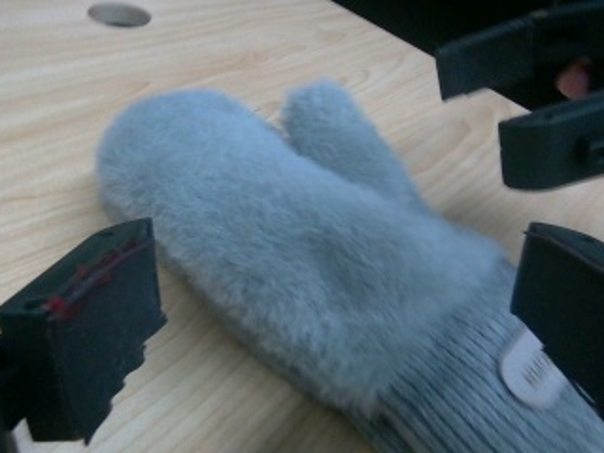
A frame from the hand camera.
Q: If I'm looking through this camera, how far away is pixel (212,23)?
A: 37.8 centimeters
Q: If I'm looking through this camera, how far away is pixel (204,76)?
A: 31.1 centimeters
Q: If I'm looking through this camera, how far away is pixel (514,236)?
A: 26.2 centimeters
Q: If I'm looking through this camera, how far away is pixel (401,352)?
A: 12.8 centimeters
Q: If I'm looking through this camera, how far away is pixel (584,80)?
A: 17.2 centimeters
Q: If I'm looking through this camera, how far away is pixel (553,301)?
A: 8.1 centimeters
